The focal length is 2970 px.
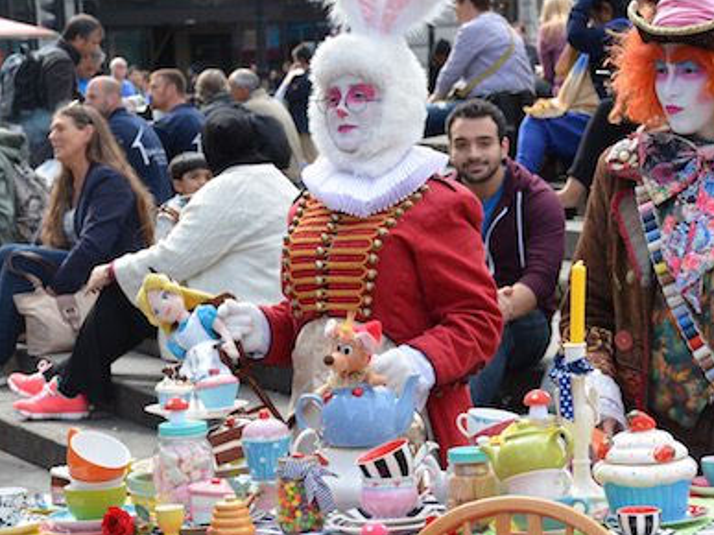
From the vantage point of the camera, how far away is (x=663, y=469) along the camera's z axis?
5.82 m

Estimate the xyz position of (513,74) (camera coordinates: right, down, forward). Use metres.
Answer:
(1.05, -1.29, 19.93)

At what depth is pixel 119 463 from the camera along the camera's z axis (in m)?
6.72

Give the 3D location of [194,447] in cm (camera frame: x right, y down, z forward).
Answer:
(-37, 41, 670)

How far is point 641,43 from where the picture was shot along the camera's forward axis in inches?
277

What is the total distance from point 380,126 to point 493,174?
157 inches

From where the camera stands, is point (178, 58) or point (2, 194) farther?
point (178, 58)

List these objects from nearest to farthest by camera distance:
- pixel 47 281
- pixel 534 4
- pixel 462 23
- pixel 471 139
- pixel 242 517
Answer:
1. pixel 242 517
2. pixel 471 139
3. pixel 47 281
4. pixel 462 23
5. pixel 534 4

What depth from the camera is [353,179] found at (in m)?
7.68

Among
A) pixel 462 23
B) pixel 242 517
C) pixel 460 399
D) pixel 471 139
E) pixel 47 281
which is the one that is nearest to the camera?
pixel 242 517

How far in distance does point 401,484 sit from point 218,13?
67.1 metres

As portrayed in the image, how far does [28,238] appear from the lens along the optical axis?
17458 mm

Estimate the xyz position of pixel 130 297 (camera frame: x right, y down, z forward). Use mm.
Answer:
(-1065, 143, 13935)

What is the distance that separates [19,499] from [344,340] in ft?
2.83

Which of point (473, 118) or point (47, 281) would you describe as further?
point (47, 281)

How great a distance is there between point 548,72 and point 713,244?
16.6 metres

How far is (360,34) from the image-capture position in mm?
7858

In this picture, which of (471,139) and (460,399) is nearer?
(460,399)

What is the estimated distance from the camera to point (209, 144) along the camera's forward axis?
42.7 feet

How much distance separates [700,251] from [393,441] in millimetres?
979

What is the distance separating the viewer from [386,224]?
24.7 ft

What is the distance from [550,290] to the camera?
11.8 metres

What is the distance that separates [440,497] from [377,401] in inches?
10.2
